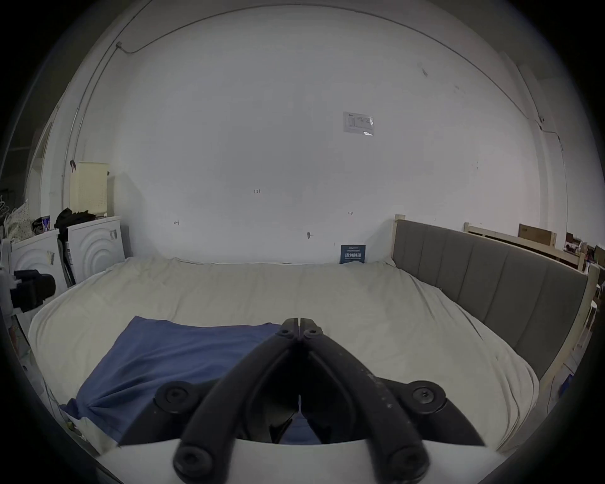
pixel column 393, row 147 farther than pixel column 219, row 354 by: 27.6 inches
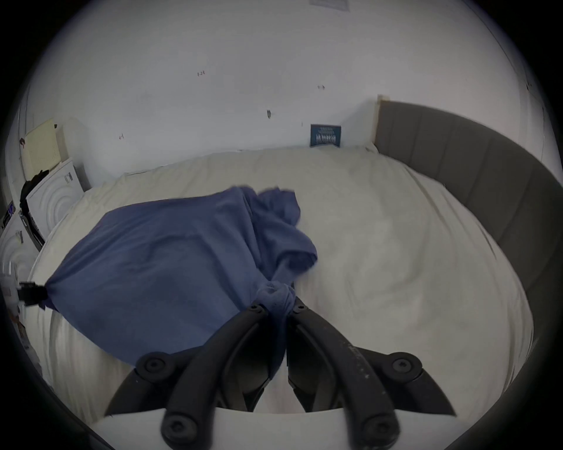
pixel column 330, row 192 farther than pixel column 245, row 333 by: 12.7 inches
